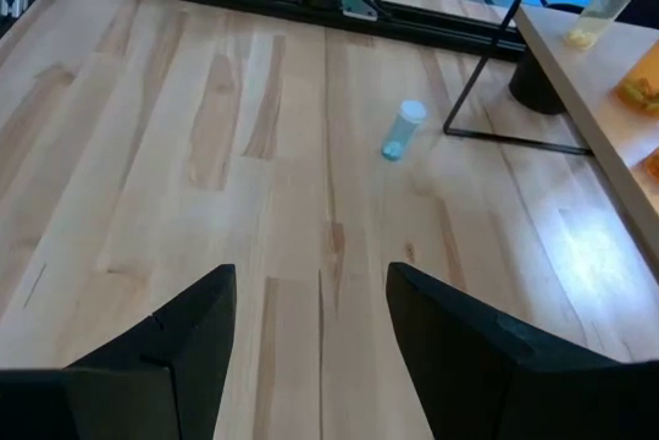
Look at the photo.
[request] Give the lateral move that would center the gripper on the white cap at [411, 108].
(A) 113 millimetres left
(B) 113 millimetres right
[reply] (B) 113 millimetres right
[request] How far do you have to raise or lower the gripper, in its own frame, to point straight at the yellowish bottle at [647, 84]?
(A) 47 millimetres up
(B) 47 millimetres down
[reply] (A) 47 millimetres up
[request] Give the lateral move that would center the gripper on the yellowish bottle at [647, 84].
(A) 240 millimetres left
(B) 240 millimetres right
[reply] (B) 240 millimetres right
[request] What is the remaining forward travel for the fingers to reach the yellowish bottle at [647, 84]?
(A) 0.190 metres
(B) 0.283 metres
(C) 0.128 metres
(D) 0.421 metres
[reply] (A) 0.190 metres
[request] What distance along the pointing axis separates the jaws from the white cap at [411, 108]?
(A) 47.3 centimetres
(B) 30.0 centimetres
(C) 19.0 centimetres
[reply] (B) 30.0 centimetres
